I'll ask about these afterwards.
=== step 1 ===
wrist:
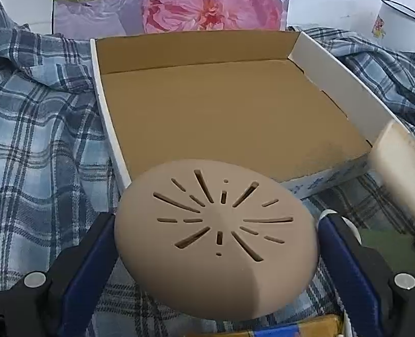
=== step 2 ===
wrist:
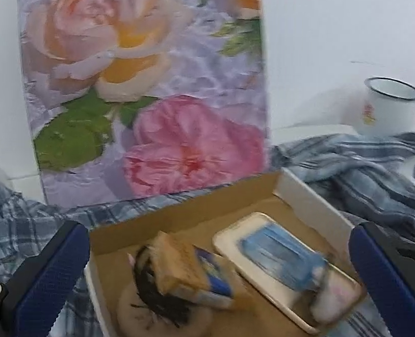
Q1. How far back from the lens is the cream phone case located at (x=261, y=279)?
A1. Roughly 0.284 m

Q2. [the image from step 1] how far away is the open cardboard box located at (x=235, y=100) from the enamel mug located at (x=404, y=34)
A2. Roughly 0.371 m

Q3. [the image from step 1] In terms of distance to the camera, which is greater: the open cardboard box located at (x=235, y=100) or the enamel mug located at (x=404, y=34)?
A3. The enamel mug

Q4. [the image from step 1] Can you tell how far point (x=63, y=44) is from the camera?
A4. Roughly 0.278 m

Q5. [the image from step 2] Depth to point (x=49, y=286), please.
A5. Roughly 0.080 m

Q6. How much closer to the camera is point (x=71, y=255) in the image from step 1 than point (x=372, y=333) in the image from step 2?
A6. 0.139 m

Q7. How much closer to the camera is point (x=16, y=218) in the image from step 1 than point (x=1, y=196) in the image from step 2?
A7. 0.163 m

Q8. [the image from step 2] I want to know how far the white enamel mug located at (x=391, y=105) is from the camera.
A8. Roughly 0.441 m

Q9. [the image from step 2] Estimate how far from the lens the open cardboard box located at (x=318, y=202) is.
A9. Roughly 0.323 m

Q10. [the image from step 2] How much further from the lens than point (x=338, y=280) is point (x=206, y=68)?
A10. Roughly 0.083 m

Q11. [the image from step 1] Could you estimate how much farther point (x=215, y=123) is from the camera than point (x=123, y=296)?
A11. Roughly 0.113 m

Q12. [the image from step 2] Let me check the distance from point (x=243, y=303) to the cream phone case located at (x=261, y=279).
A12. Roughly 0.040 m

